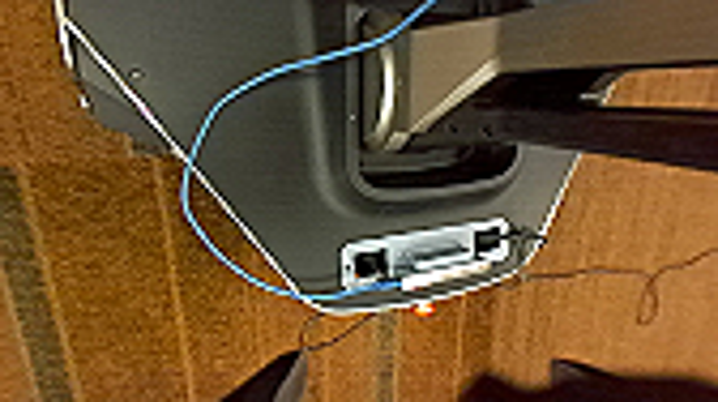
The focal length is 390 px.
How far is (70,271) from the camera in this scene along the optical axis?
24.66 inches

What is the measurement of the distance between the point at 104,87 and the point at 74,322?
0.509 meters

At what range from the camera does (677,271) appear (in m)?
1.241

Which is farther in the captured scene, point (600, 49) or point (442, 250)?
point (442, 250)

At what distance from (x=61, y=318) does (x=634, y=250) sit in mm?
1400

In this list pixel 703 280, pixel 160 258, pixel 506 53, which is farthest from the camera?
pixel 703 280

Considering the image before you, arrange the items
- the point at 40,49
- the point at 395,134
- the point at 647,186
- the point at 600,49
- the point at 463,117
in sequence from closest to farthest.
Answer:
the point at 600,49 < the point at 463,117 < the point at 395,134 < the point at 40,49 < the point at 647,186

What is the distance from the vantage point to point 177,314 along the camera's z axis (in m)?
0.705

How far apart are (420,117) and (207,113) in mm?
188

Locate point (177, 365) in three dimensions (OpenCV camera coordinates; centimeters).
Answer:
(-34.1, 31.0, 72.9)

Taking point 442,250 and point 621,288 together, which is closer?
point 442,250

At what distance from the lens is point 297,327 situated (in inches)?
31.53

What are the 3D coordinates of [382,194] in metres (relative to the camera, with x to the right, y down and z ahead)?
(0.024, -0.007, 0.385)

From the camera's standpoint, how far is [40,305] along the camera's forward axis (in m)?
0.623

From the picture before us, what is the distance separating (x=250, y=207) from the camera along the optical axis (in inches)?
14.39

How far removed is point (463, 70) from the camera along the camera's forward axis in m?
0.253

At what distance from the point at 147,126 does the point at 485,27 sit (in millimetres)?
326

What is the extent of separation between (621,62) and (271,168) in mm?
281

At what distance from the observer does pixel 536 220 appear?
0.510 metres

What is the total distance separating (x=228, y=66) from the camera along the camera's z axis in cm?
34.3

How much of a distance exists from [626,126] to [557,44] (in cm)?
5.4

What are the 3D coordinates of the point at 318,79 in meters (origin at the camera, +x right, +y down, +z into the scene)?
(-0.037, -0.114, 0.361)

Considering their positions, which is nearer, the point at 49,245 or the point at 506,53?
the point at 506,53
